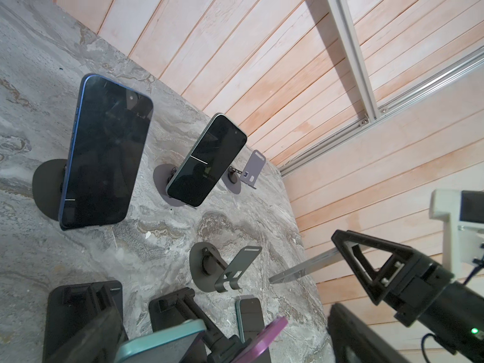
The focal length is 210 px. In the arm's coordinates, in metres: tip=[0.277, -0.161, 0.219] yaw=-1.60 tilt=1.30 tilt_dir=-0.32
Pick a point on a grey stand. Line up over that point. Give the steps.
Grey stand: pixel (252, 165)
Where the gripper would land: (156, 331)
Error right in the image ≈ 0.221 m
Error up in the image ≈ 0.358 m
Image right, in the arm's axes = (cos(yaw), sin(yaw)) = (cos(-1.60), sin(-1.60)) = (-0.029, -1.000)
Image up, in the arm's axes = (-sin(yaw), cos(yaw)) = (1.000, -0.029)
Move = error right × image right + error up × image up = 0.221 × (-0.029, -1.000) + 0.358 × (1.000, -0.029) = (0.352, -0.231) m
Target = tip + move = (0.277, -0.161) + (0.352, -0.231) = (0.629, -0.392) m
Distance to move = √(0.352² + (-0.231)²) = 0.421 m
Lined up already (within 0.02 m)? 0.421 ≥ 0.02, so no
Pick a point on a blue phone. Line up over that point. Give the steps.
Blue phone: pixel (106, 151)
Where the gripper would land: (156, 331)
Error right in the image ≈ -0.060 m
Error up in the image ≈ 0.144 m
Image right, in the arm's axes = (cos(yaw), sin(yaw)) = (cos(-1.60), sin(-1.60)) = (-0.029, -1.000)
Image up, in the arm's axes = (-sin(yaw), cos(yaw)) = (1.000, -0.029)
Move = error right × image right + error up × image up = -0.060 × (-0.029, -1.000) + 0.144 × (1.000, -0.029) = (0.146, 0.056) m
Target = tip + move = (0.277, -0.161) + (0.146, 0.056) = (0.423, -0.105) m
Distance to move = √(0.146² + 0.056²) = 0.156 m
Lined up already (within 0.02 m)? 0.156 ≥ 0.02, so no
